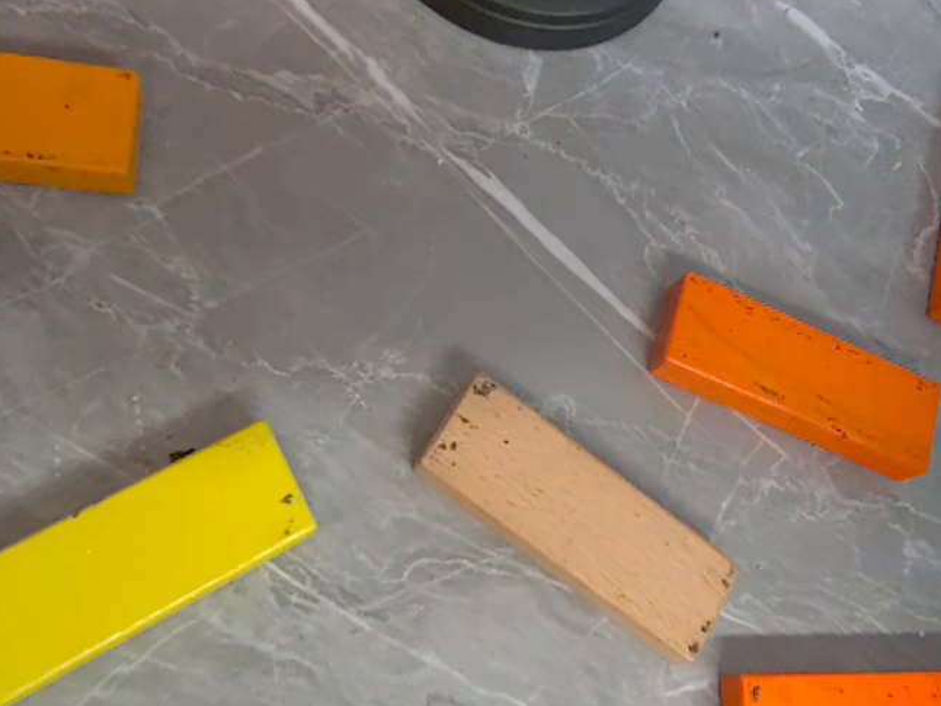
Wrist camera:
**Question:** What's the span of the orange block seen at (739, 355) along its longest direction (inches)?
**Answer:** 3.6

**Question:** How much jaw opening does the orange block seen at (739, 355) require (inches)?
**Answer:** 1.3

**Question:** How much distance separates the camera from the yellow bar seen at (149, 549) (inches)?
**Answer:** 9.0

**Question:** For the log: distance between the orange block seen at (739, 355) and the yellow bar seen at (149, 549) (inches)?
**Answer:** 6.5

